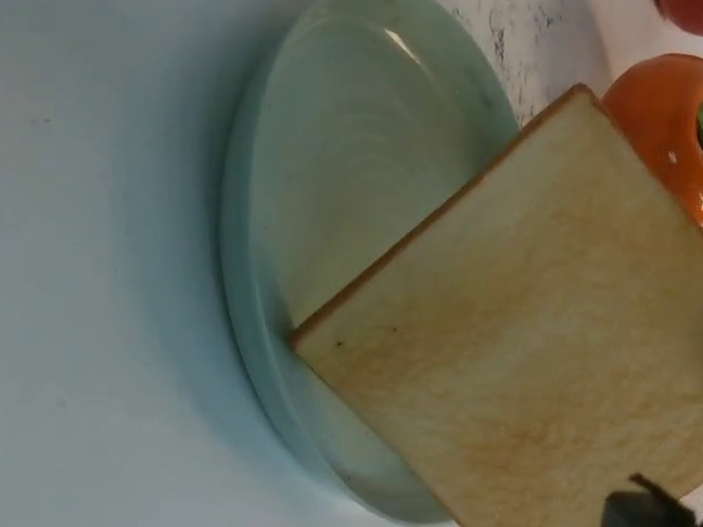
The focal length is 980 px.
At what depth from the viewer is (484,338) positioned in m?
0.30

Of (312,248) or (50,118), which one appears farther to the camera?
(312,248)

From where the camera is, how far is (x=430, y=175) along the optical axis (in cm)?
37.6

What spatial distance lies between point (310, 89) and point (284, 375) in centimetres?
9.3

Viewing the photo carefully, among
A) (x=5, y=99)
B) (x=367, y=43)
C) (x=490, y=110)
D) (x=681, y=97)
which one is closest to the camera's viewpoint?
(x=5, y=99)

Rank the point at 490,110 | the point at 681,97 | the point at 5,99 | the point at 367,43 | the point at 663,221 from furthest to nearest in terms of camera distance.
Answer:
the point at 681,97
the point at 490,110
the point at 367,43
the point at 663,221
the point at 5,99

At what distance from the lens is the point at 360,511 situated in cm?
32.7

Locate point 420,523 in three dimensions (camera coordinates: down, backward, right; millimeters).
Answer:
(87, -325, 23)

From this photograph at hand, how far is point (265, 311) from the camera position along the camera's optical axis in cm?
29.0

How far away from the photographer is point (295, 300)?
0.995 feet

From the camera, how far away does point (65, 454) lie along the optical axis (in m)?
0.23

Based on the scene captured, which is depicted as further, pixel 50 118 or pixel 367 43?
pixel 367 43

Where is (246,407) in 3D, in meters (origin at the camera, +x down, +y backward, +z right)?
(0.042, -0.285, -0.031)

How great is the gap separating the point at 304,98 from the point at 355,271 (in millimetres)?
60

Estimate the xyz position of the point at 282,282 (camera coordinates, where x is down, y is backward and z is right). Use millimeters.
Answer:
(6, -299, -21)

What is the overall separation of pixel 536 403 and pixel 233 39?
0.471ft

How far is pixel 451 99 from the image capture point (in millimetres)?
390

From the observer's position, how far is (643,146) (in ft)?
1.60

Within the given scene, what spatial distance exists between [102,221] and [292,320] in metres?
0.07

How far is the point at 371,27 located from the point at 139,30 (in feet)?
0.34

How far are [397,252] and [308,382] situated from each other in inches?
2.03

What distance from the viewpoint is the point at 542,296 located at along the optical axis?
0.29 meters
